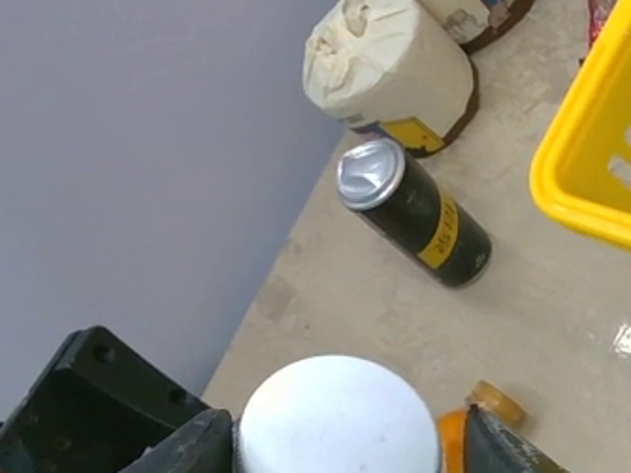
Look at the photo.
- For my lab report, what is the width of the dark can in cm? A rough figure will do.
- 5 cm
- what is distance of the dark can to the camera
(Unit: cm) A rough figure will do.
- 52 cm
- What distance separates the dark can @ [417, 212] from the white cap @ [338, 438] in cm? A rough figure will do.
- 40 cm
